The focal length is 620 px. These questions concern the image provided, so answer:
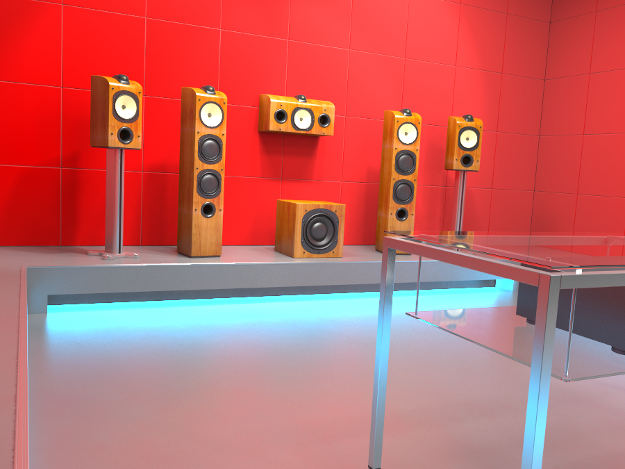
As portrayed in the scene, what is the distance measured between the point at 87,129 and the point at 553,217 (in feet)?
12.7

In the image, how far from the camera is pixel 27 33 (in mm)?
3786

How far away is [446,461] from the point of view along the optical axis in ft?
5.90

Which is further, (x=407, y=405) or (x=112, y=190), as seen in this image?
(x=112, y=190)

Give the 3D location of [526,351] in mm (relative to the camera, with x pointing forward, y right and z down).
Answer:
(1270, 446, 243)

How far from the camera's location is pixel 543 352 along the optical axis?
105 centimetres

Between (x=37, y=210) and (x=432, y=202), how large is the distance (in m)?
3.01

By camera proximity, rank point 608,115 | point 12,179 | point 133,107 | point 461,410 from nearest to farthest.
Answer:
point 461,410
point 133,107
point 12,179
point 608,115

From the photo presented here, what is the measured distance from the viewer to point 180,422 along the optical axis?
1982 mm

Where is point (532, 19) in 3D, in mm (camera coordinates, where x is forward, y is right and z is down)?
(5380, 1930, -1890)

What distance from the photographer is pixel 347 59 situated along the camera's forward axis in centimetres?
469

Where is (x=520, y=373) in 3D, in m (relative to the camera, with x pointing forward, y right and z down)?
(2.66, 0.91, 0.61)

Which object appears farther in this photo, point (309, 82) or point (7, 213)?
point (309, 82)

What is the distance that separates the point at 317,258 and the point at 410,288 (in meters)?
0.81

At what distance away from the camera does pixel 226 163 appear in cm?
439

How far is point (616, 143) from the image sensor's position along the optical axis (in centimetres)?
483

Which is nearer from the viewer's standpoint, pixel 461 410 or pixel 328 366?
pixel 461 410

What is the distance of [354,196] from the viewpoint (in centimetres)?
485

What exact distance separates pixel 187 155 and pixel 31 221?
1074 mm

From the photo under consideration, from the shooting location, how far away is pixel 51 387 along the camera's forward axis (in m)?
2.23

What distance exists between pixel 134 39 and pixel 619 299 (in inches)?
141

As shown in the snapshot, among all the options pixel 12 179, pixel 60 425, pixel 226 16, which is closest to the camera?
pixel 60 425

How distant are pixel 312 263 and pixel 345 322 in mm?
600
